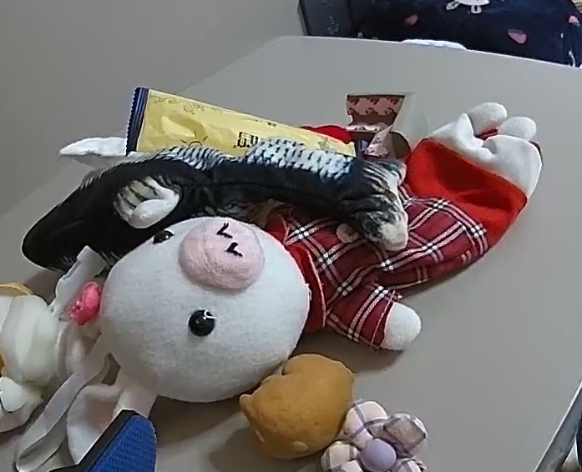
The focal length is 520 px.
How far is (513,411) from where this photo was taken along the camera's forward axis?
17.8 cm

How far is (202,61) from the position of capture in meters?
0.58

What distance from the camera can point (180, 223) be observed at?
0.716ft

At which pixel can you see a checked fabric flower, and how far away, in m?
(376, 458), 0.167 m

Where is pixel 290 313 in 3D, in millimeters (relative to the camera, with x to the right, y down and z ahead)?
(-1, 30, 200)

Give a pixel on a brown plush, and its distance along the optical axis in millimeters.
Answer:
(299, 404), 180 millimeters

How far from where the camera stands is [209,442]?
0.679ft

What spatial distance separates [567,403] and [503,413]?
1.04 inches

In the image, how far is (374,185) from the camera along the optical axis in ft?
0.74

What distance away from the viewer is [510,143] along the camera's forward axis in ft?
0.84

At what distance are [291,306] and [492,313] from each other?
0.303ft

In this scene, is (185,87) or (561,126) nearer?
(561,126)

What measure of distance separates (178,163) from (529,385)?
0.18 meters

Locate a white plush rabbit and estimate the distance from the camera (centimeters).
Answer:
(207,324), 18.2 centimeters

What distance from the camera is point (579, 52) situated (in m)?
0.52

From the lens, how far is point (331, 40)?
0.57m

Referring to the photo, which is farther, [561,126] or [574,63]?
[574,63]

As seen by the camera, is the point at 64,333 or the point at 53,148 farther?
the point at 53,148

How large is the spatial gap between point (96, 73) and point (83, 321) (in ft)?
1.20

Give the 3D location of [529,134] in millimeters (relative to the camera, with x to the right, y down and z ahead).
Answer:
(131, -59, 260)
